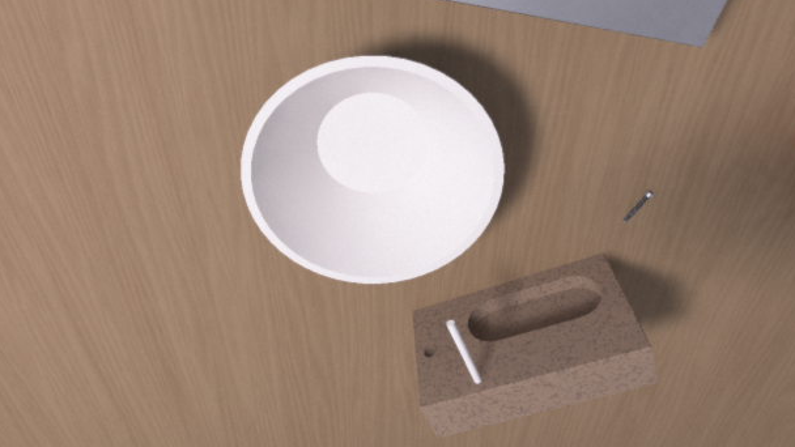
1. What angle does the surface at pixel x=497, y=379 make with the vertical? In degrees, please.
around 1°
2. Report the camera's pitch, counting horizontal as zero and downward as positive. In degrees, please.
around 54°
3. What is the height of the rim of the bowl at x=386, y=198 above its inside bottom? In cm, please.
around 3.8 centimetres
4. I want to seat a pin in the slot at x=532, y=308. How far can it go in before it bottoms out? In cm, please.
around 1.0 centimetres
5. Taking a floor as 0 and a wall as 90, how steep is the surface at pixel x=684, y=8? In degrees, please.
around 0°
